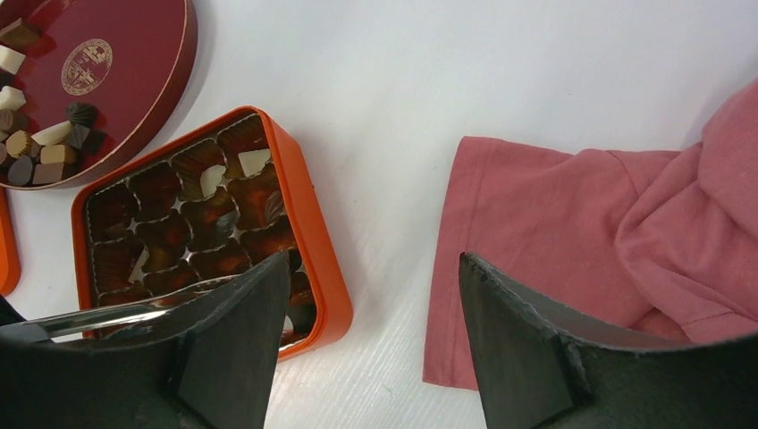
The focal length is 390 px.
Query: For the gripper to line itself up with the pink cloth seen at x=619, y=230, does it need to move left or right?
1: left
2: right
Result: 2: right
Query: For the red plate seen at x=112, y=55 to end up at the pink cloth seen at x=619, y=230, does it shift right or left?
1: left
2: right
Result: 2: right
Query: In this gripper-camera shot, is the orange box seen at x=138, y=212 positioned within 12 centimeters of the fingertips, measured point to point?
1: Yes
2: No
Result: 2: No
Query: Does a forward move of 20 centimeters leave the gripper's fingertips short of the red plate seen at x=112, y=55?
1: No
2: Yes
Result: 2: Yes
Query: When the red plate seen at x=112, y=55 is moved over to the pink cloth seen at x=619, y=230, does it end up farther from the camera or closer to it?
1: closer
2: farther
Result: 1: closer
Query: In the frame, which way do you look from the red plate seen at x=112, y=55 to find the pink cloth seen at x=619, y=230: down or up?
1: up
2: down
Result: 2: down
